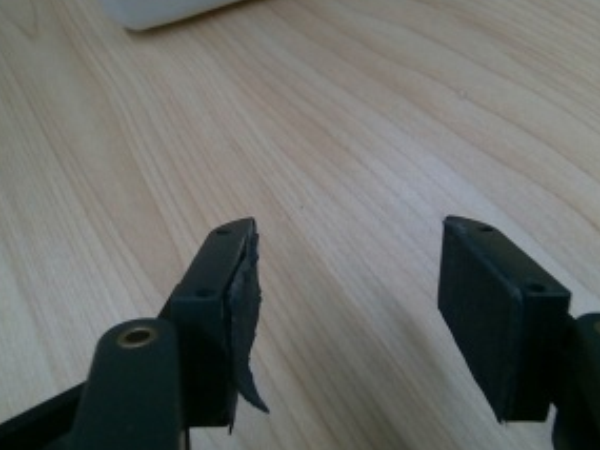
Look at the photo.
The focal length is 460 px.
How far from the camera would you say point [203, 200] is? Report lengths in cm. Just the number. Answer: 14.5
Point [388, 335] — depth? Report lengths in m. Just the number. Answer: 0.120
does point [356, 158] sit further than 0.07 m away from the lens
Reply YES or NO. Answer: YES.
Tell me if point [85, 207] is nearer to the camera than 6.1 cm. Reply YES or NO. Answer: NO.
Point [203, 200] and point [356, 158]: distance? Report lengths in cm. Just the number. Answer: 5.1
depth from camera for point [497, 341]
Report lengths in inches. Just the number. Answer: 2.9
